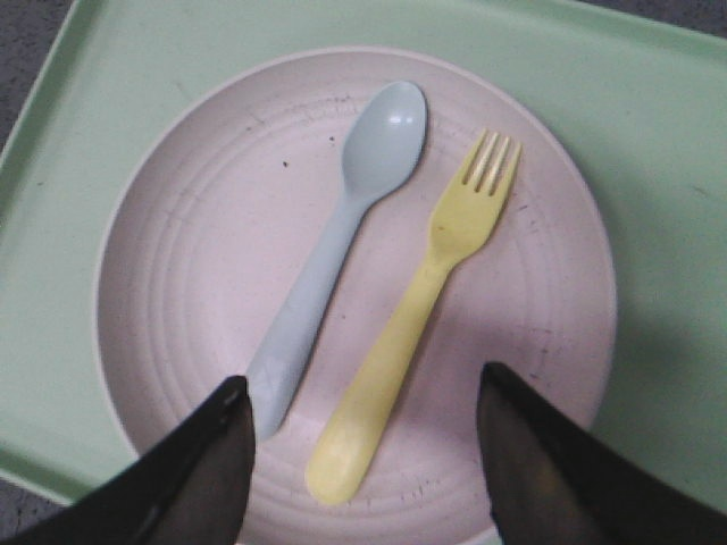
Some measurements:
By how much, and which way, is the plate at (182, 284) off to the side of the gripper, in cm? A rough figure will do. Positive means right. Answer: -8
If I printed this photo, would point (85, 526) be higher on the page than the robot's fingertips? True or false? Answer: False
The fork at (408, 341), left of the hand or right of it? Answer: right
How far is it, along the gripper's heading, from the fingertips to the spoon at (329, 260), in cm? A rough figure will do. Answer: 11
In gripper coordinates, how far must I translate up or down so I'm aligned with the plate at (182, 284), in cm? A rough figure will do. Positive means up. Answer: -2
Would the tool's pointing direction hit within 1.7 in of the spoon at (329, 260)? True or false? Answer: True
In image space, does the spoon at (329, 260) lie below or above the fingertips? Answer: Above
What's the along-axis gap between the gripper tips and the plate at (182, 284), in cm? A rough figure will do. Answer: 12
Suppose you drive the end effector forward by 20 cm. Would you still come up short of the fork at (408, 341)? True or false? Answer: False
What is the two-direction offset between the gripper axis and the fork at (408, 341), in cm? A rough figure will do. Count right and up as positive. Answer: (2, -4)
